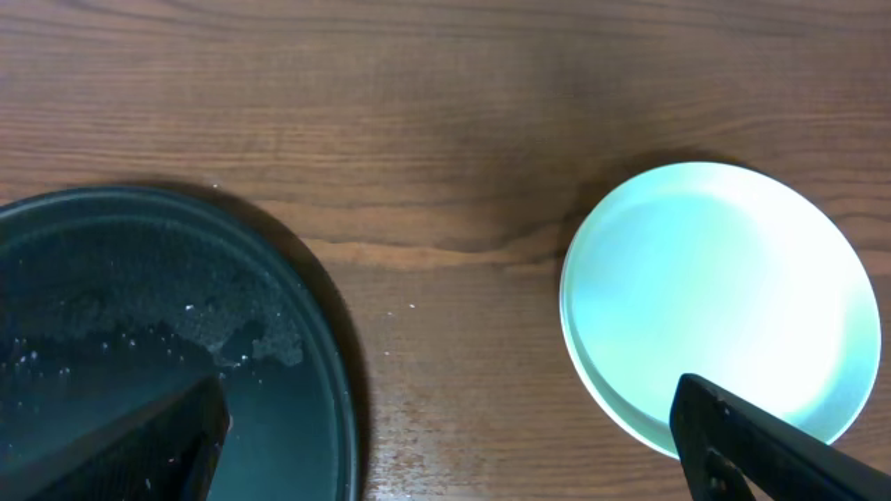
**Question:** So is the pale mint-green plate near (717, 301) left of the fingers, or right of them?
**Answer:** Easy: right.

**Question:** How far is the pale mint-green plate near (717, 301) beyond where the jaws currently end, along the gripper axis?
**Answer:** Still 18.8 cm.

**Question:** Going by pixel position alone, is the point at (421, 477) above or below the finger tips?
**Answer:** The point at (421, 477) appears below the finger tips in the camera image.

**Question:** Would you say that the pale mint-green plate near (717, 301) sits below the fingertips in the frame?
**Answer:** No.

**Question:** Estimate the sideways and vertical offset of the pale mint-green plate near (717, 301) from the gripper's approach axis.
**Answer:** You'd move 18.4 cm right and 8.6 cm down.

